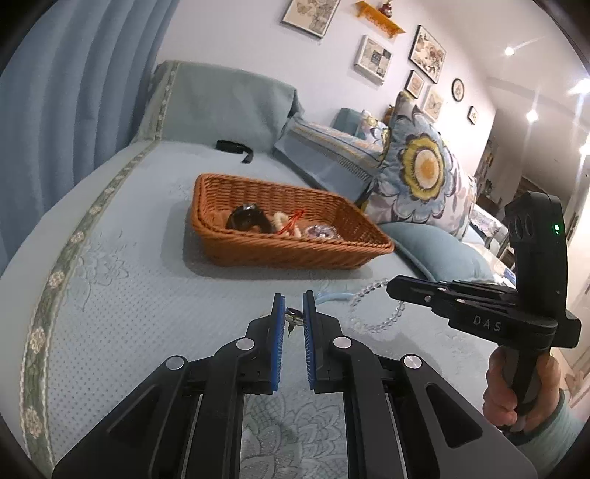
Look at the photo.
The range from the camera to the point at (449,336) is 11.0 inches.
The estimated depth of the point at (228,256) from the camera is 9.9 inches.
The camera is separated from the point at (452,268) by 17.1 inches.
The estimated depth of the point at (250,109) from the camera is 40.2 inches.
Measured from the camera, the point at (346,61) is 45.6 inches away.
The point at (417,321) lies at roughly 11.4 inches from the camera.
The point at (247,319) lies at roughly 8.3 inches from the camera.
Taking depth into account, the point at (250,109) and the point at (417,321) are 46.2 inches apart.
